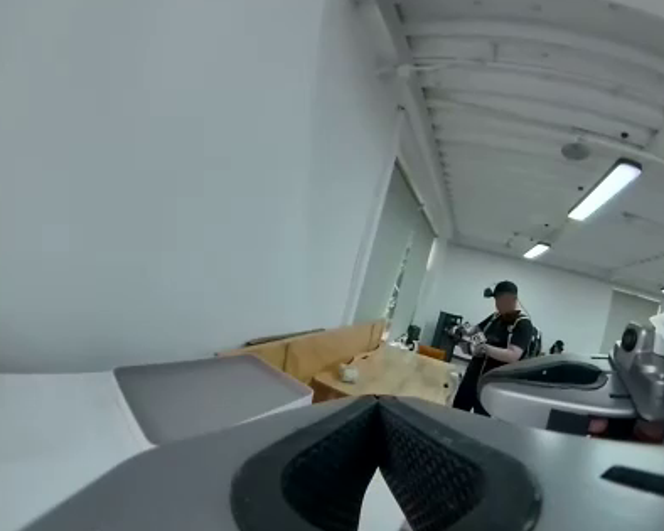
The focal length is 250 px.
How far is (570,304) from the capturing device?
11.781 ft

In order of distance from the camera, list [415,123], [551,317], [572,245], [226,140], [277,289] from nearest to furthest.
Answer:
[226,140]
[277,289]
[415,123]
[572,245]
[551,317]

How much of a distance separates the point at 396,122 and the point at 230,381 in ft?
6.396

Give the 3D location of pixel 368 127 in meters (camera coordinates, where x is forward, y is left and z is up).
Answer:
(1.453, -0.204, 0.855)

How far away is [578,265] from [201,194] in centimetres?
588.0

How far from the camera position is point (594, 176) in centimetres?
160.7

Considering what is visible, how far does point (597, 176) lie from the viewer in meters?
1.579

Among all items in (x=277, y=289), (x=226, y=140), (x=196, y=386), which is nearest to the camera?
(x=196, y=386)

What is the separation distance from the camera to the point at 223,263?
0.869m

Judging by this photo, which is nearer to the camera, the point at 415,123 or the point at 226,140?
the point at 226,140

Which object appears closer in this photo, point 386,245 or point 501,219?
point 386,245

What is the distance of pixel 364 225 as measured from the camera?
174.5 centimetres

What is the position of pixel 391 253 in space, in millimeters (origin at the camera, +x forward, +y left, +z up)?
(2958, -708, 144)

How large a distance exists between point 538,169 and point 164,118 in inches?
115.83

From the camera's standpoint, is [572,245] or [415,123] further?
[572,245]

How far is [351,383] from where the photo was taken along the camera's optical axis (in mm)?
1445

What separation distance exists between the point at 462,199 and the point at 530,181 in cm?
125.3

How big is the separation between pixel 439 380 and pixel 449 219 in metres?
3.245

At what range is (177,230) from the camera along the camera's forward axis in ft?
2.300

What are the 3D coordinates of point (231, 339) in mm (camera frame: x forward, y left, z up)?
(962, 399, -287)

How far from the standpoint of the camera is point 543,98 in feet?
4.035

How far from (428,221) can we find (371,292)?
2102mm

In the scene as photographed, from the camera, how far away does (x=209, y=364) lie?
622mm
